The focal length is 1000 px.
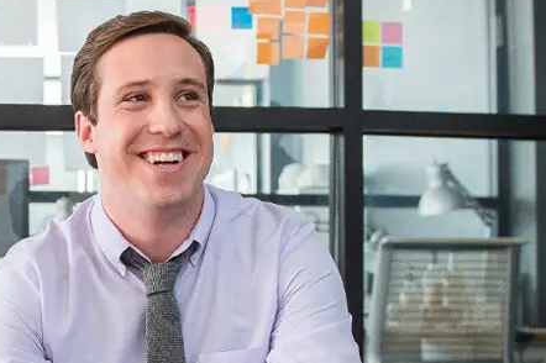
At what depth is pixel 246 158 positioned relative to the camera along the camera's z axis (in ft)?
8.64

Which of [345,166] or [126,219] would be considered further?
[345,166]

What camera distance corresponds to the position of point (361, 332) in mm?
2515

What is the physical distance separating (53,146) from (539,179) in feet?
4.33

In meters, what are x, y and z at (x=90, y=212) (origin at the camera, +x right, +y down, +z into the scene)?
(-0.30, 0.05, 1.63)

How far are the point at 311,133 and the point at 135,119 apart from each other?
46.0 inches

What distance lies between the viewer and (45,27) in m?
2.59

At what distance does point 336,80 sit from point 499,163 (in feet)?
1.71

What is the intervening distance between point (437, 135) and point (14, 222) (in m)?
1.12

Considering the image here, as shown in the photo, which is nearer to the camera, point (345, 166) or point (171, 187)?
point (171, 187)

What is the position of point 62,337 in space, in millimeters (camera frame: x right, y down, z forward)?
(-315, 234, 1469)

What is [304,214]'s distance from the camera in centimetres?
262

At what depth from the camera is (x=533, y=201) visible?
2.85m

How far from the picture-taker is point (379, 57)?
274cm

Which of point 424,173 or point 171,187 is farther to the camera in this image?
point 424,173

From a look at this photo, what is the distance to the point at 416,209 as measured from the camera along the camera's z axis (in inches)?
109

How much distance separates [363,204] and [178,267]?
1.15m

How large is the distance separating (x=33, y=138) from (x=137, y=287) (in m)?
1.12

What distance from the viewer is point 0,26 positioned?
8.42 ft

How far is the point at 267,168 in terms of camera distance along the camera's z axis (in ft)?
8.68

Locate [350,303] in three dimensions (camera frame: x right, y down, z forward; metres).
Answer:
(0.19, 0.31, 2.53)
